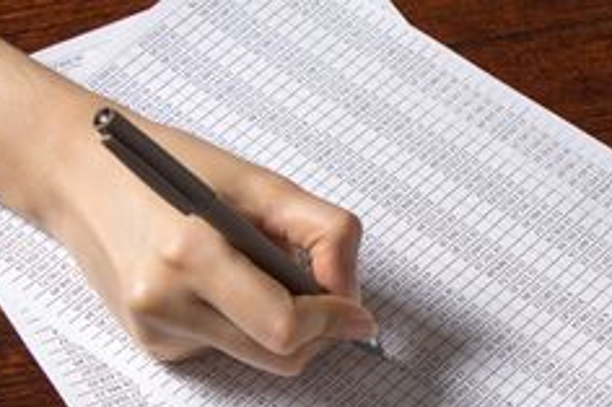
The picture puts the black pen at (206, 206) at a depth of 115 cm.
Measured from the camera, the surface at (605, 268) is 123 cm away.
Measured from the camera, the surface at (429, 102) is 127 cm away.
Measured from the camera, the surface at (252, 55) is 128 cm away.
Seen from the camera, the surface at (302, 40) lies at a depth of 129 cm.
